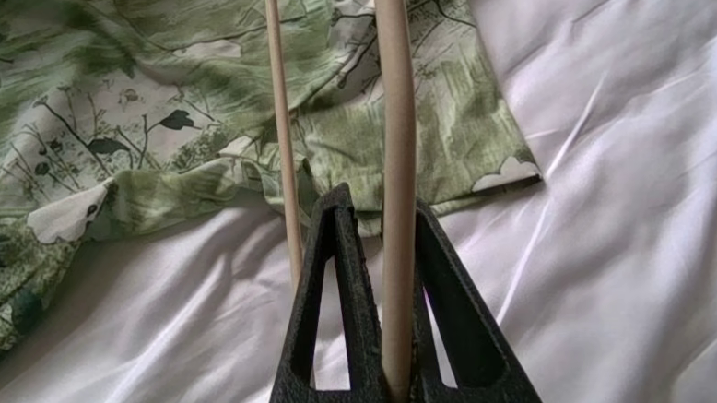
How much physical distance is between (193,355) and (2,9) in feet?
0.882

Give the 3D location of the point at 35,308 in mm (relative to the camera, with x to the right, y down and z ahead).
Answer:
(-164, 54, 288)

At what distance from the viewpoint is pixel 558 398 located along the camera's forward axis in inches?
12.09

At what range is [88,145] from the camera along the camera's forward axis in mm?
352

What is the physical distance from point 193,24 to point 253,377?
0.237 m

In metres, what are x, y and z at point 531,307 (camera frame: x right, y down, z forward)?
(0.094, 0.058, 0.326)

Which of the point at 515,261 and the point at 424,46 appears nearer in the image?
the point at 515,261

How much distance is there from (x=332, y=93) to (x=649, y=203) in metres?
0.203

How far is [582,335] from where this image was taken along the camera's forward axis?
32.2 cm

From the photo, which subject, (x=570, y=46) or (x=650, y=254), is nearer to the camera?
(x=650, y=254)

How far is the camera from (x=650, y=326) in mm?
327

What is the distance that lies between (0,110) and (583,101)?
36.5 cm

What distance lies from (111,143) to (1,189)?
0.220 feet

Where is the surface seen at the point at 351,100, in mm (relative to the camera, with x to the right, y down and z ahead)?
(-5, -64, 377)

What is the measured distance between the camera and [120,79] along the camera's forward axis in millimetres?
376

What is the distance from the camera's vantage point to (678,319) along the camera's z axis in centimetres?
33.2

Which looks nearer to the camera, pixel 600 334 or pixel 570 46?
pixel 600 334

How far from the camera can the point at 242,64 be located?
377mm

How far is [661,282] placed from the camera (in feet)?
1.114

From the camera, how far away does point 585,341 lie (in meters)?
0.321

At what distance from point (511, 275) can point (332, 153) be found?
0.124 meters
